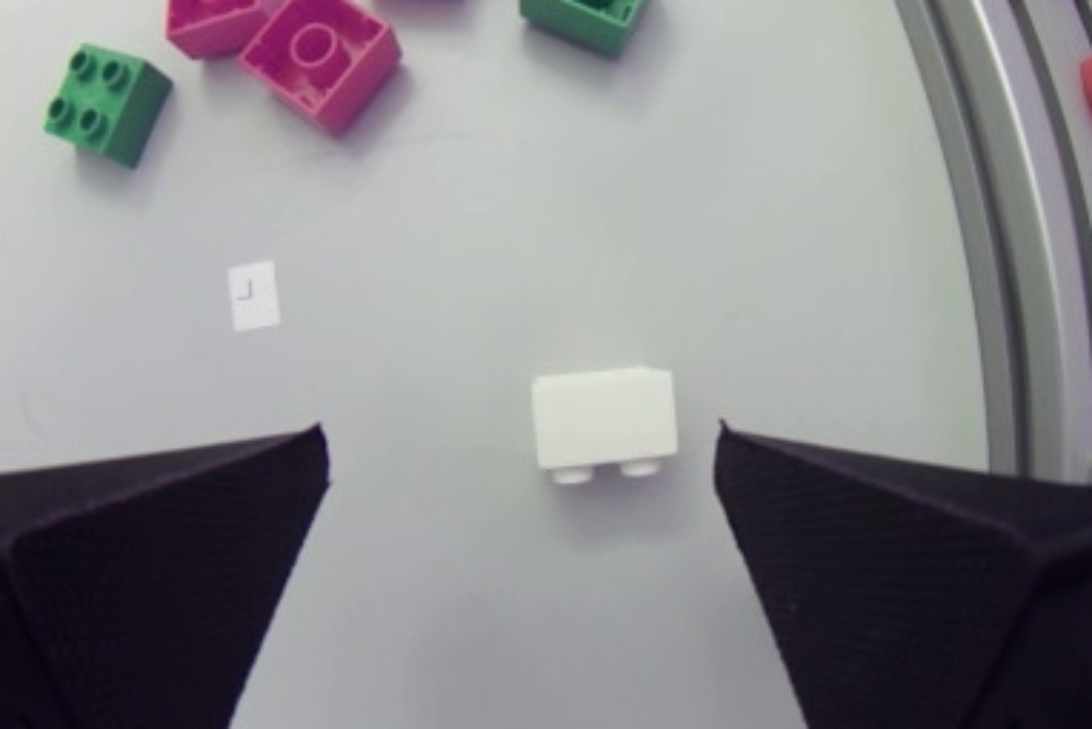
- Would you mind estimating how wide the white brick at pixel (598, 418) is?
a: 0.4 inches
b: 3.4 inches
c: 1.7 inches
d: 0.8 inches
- d: 0.8 inches
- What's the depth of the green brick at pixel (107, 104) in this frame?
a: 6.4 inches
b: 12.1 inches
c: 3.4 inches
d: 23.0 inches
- a: 6.4 inches
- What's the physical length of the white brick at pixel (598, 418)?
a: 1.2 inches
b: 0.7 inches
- a: 1.2 inches
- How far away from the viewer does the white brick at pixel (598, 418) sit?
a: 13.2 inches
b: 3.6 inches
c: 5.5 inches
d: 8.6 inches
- c: 5.5 inches
